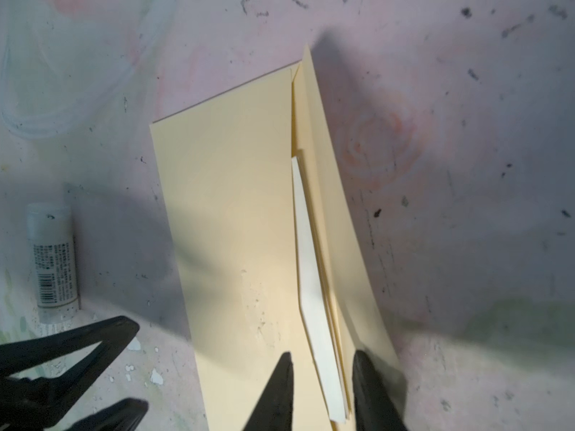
1. If a vertical line is drawn on the image halfway between the yellow envelope and the barcode, is the barcode to its right or left?
left
2. Which object has less sideways clearance from the picture's right border, the small white labelled bottle at pixel (49, 217) or the yellow envelope?
the yellow envelope
3. Does a rightward nudge carry the small white labelled bottle at pixel (49, 217) toward the centre or away from the centre of the image?
toward the centre
4. Would the yellow envelope need a longer hook than the small white labelled bottle at pixel (49, 217) to pull it in to the camera?
no
5. To bring the camera into contact with one of the yellow envelope or the barcode, which needs less travel?
the yellow envelope
6. If I slice the image with a vertical cut through the gripper, which piece, right or left, would not contain the barcode?
right
